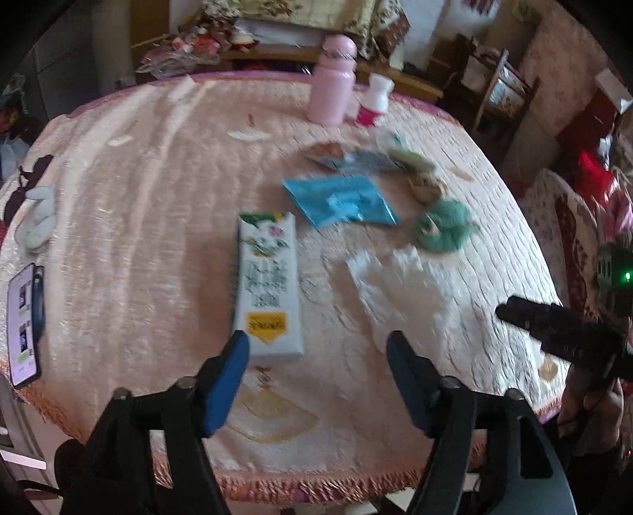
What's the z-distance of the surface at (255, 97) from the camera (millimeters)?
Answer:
Approximately 411 millimeters.
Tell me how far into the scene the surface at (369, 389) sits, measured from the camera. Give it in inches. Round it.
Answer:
Looks like 7 inches.
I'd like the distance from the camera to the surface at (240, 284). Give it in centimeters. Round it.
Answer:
Roughly 17 centimeters from the viewpoint.
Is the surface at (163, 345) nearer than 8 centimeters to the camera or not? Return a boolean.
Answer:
false
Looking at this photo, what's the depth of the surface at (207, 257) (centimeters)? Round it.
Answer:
21 centimeters, roughly.
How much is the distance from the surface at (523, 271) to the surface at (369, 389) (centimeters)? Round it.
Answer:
Roughly 33 centimeters.
